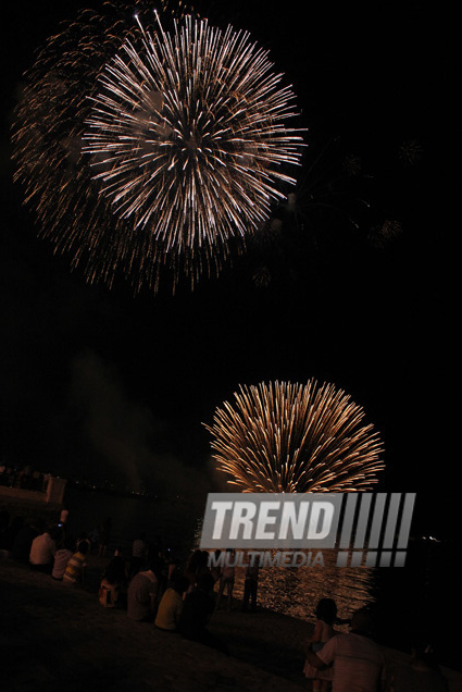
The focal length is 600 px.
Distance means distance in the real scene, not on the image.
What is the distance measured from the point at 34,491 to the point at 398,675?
2680 centimetres

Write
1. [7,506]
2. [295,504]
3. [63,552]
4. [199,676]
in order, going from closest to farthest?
[199,676] < [63,552] < [7,506] < [295,504]

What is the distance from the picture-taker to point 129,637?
8877mm

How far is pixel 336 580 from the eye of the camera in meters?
40.5

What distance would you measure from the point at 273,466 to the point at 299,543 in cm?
3297

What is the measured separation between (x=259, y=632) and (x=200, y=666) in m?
5.53

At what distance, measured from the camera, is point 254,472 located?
34.2m

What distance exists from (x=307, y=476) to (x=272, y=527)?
4499cm

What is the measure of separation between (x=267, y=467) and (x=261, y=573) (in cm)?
657

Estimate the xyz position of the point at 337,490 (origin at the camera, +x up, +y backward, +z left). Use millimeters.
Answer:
(-7915, -32668, -5832)

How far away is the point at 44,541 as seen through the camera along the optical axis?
1371cm

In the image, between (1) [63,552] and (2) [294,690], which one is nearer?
(2) [294,690]

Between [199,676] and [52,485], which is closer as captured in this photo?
[199,676]

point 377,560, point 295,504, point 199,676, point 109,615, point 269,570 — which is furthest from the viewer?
point 377,560

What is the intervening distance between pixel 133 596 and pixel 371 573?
51.0 metres

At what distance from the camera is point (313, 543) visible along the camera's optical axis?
263ft

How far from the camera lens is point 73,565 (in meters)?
12.7

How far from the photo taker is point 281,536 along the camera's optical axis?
58635mm

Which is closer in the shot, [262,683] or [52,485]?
[262,683]

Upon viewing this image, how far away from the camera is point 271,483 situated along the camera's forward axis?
34.9 m

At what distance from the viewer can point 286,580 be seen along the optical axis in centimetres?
3341

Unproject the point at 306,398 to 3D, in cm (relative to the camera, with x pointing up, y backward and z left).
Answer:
(-295, -3295, -415)

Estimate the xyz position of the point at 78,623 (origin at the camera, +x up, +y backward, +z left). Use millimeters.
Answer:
(-4227, -9098, 2310)
